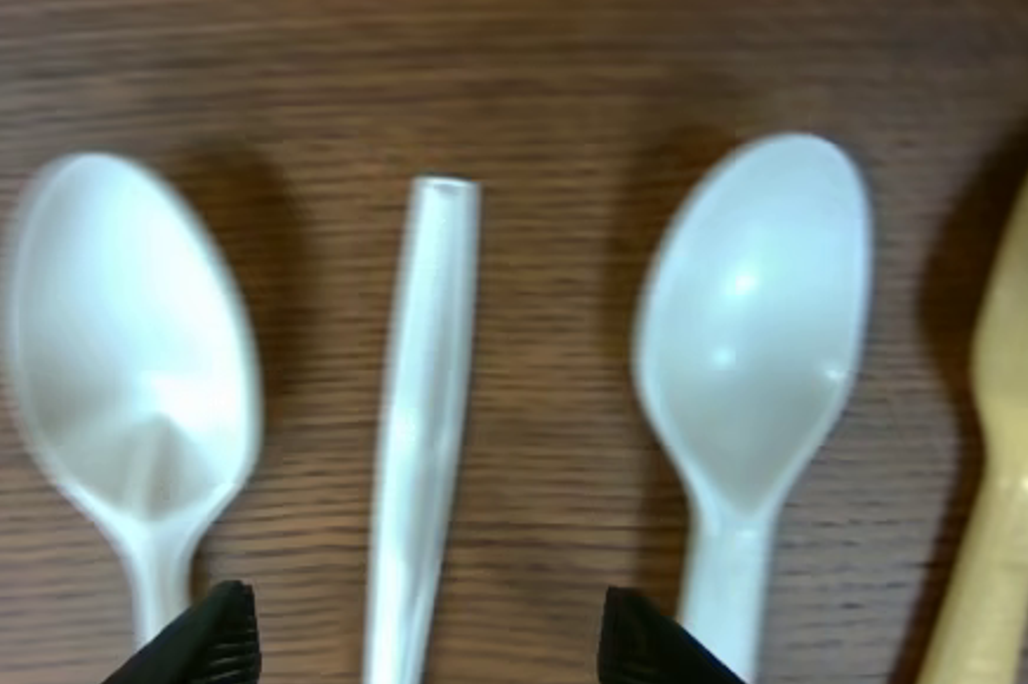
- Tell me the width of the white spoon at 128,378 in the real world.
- My estimate is 39 mm.
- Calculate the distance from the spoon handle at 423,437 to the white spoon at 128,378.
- Around 47 mm, point to point.
